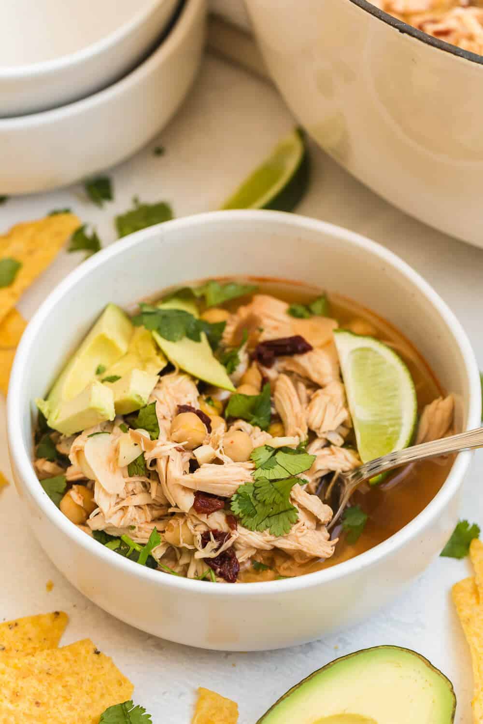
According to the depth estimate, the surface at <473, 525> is forty-five centimetres from the camera.
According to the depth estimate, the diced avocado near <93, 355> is forty-six centimetres from the camera.
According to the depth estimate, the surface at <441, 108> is forty-two centimetres from the camera.
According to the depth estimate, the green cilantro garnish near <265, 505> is forty-one centimetres from the camera.
